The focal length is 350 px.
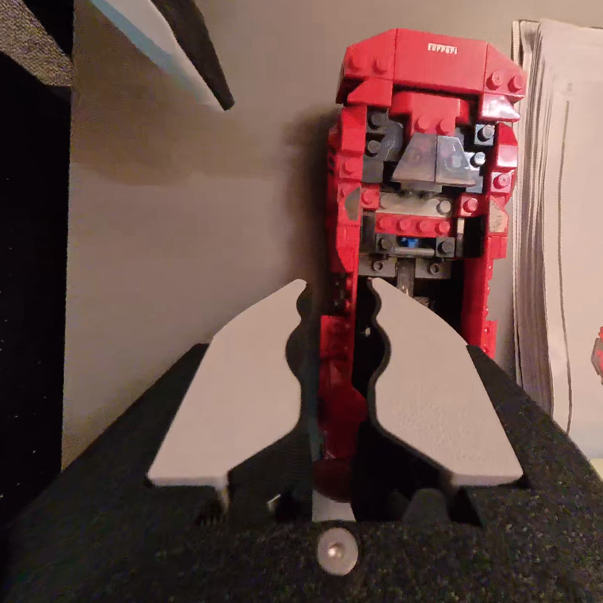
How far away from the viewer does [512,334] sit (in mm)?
152

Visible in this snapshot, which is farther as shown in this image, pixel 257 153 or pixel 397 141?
pixel 257 153

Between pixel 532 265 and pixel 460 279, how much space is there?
4.0 centimetres

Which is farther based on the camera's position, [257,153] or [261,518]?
[257,153]

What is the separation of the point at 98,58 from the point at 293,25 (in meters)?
0.074

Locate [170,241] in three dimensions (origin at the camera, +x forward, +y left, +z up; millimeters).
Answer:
(147, 49, 24)

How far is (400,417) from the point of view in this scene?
0.236 feet

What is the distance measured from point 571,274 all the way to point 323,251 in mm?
109

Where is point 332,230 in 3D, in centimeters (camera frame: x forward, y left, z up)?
(13.3, -1.3, 2.7)

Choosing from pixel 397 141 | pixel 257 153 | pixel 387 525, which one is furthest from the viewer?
pixel 257 153

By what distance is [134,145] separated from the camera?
145 mm

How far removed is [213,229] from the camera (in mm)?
147

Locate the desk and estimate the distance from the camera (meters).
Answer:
[205,205], 0.146 meters

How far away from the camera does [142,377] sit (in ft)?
0.488

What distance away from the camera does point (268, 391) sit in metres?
0.082

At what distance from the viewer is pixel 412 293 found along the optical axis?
0.144 meters

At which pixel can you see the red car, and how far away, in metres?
(419,178), 0.118 metres

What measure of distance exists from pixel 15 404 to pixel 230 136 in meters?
0.138

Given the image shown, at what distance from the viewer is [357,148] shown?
0.116m
